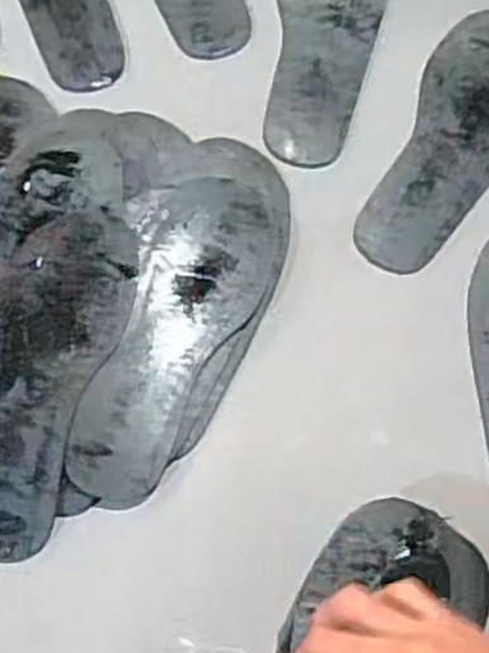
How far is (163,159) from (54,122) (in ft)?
0.285

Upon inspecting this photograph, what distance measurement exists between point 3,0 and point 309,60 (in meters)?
0.243

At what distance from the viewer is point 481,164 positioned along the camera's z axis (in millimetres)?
680

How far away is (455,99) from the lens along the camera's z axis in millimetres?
695

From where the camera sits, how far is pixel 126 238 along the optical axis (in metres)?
0.595

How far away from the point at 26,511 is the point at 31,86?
32.8cm

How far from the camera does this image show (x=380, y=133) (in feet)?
2.231

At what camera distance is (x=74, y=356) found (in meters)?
0.552

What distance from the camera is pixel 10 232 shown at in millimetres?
588

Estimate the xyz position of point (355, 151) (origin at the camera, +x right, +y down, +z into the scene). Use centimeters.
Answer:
(8.0, -12.9, 67.2)

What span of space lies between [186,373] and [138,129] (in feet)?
0.639

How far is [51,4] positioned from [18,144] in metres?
0.132

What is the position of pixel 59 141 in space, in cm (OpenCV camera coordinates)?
(-13.9, -13.5, 62.4)

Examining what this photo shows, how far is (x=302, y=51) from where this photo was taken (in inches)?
27.23

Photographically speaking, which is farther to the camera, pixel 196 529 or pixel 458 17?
pixel 458 17

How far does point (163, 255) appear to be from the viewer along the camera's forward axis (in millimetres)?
594

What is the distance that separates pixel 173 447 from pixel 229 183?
0.672 feet

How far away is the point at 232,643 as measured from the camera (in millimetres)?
501

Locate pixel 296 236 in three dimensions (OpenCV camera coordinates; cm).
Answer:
(3.5, -6.4, 63.7)
